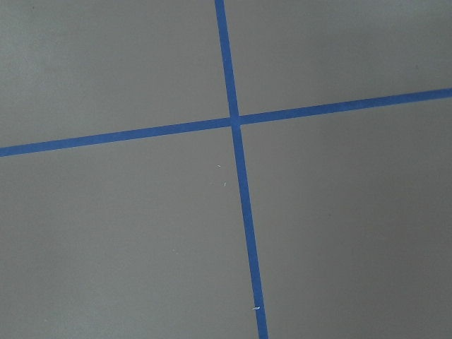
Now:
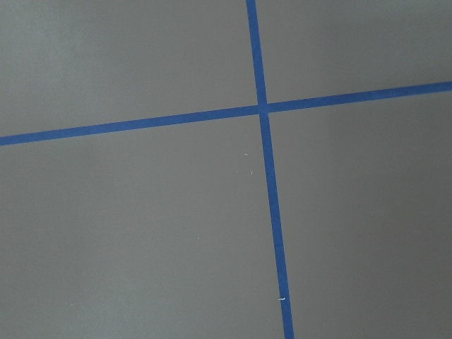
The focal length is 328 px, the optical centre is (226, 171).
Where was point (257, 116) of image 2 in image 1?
[229, 128]
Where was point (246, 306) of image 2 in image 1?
[221, 316]
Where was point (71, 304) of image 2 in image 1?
[45, 320]
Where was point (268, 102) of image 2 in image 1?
[240, 114]
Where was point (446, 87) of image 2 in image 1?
[409, 98]
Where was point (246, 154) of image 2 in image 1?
[219, 165]
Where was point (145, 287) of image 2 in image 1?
[120, 301]
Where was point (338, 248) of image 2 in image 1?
[310, 257]
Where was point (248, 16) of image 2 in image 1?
[218, 30]
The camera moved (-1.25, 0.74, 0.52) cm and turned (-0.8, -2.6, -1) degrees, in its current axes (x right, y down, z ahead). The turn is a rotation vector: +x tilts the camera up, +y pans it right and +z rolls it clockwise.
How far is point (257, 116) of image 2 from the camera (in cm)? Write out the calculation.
Match in image 1: (229, 128)
Lens distortion: small
Corrected for the turn = (229, 128) rotated by (0.8, 2.6, 1) degrees = (245, 123)
Shift in x = 245 - 257 = -12 px
Pixels from centre = 245 - 226 = 19 px
Depth = (focal length * move right - pixels from centre * move ahead) / shift = (328 * (-1.25) - 19 * 0.52) / (-12) = (-410 - 9.88) / (-12) = -419.88 / (-12) = 35.0 cm
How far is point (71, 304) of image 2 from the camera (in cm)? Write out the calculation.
Match in image 1: (45, 320)
Lens distortion: small
Corrected for the turn = (45, 320) rotated by (0.8, 2.6, 1) degrees = (63, 308)
Shift in x = 63 - 71 = -8 px, too small to triangulate
Estimated depth ≈ 36.2 cm
